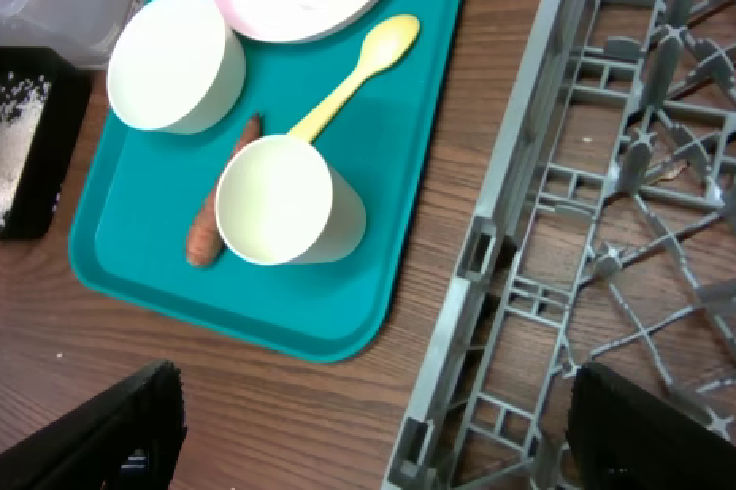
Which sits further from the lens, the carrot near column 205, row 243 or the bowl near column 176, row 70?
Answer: bowl
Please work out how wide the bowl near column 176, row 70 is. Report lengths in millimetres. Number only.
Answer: 115
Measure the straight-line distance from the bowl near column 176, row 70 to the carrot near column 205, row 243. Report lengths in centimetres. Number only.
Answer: 16.5
